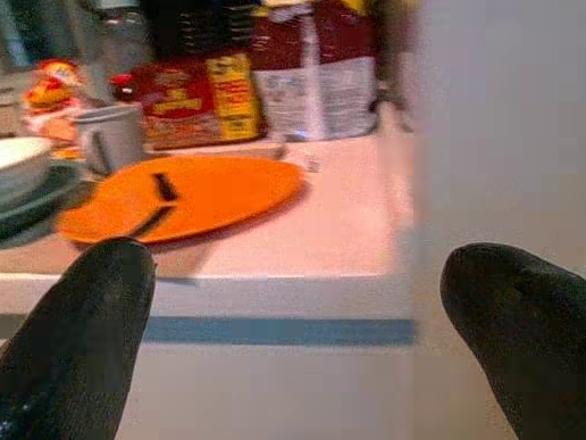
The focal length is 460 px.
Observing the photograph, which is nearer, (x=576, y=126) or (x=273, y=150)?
(x=576, y=126)

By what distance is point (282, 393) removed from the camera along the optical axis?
14.76 inches

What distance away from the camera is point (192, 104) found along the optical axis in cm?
64.9

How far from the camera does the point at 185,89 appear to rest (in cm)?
64.2

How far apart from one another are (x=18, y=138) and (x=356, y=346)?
17.15 inches

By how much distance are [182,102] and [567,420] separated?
2.117 ft

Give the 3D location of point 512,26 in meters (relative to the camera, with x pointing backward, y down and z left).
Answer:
(-0.221, -0.090, -0.102)

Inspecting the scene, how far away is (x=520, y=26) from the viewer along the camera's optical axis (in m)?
0.22

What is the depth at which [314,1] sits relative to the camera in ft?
1.87

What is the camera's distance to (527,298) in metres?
0.08

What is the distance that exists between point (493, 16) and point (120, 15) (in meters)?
0.68

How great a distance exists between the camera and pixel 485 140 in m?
0.25

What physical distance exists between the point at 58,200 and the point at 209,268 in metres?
0.22

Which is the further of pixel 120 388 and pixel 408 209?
pixel 408 209

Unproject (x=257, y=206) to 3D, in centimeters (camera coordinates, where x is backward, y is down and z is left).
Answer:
(-40.6, -1.2, 3.2)

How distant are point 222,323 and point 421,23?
0.24 meters

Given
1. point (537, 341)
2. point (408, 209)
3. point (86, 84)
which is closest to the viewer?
point (537, 341)

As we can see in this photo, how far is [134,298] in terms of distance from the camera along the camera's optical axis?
8.6 cm

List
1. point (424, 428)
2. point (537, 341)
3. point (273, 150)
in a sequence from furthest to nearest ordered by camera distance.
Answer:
point (273, 150) > point (424, 428) > point (537, 341)

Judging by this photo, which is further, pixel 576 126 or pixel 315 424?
pixel 315 424

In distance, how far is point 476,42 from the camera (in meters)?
0.23

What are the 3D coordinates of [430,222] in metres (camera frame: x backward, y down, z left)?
(-0.273, 0.001, -0.080)

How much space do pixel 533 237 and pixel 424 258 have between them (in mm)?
60
